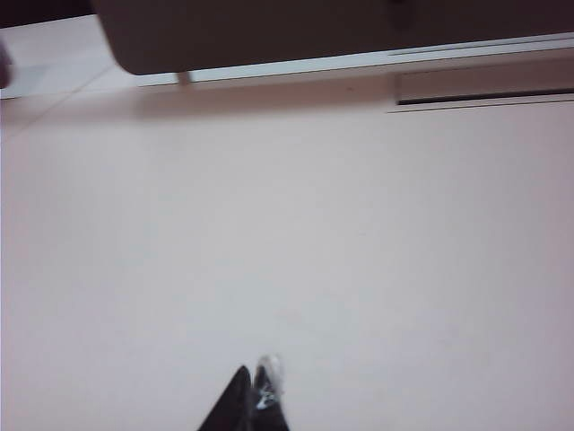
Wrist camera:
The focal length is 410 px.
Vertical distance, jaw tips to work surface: 11.9 centimetres
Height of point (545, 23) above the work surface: 3.9 centimetres
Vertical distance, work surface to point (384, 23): 5.7 centimetres
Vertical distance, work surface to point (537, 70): 0.0 centimetres
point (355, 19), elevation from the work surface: 6.7 centimetres
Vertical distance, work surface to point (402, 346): 0.0 centimetres
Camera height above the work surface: 20.5 centimetres
